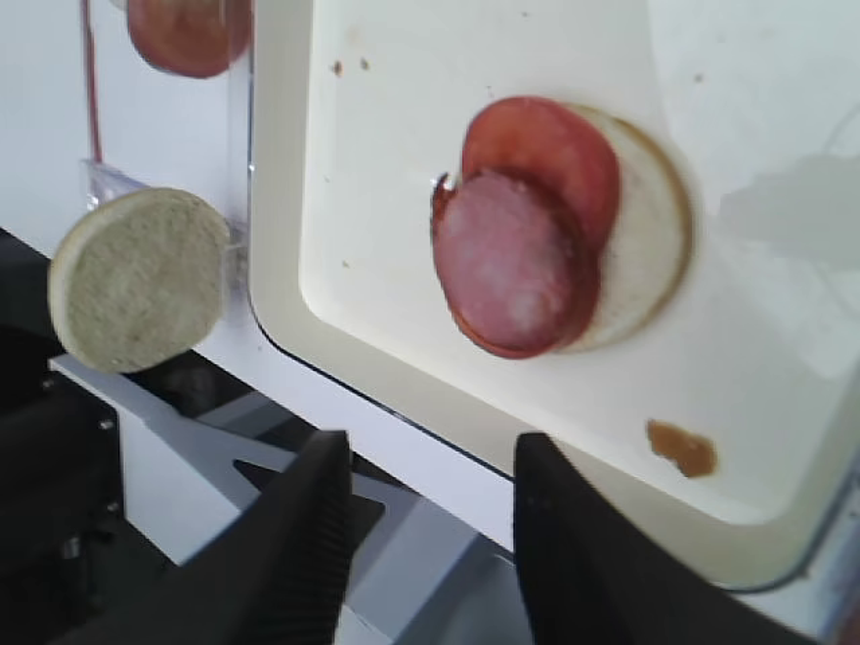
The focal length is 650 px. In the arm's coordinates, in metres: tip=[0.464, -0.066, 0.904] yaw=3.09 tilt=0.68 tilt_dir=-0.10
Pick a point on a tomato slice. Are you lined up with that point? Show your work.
Tomato slice: at (192, 39)
Spot straight below the gripper: (680, 299)
Gap right in the image ≈ -0.196 m
Gap up in the image ≈ 0.079 m
Image right, in the arm's axes = (cos(yaw), sin(yaw)) = (cos(3.09), sin(3.09)) = (-0.999, 0.052)
Image up, in the arm's axes = (-sin(yaw), cos(yaw)) = (-0.052, -0.999)
Move = gap right × image right + gap up × image up = -0.196 × (-0.999, 0.052) + 0.079 × (-0.052, -0.999) = (0.192, -0.089) m
New position = tip + move = (0.464, -0.066) + (0.192, -0.089) = (0.656, -0.155) m
Distance to move = √(0.192² + (-0.089)²) = 0.212 m
Lined up (within 0.02 m)? 0.212 ≥ 0.02, so no
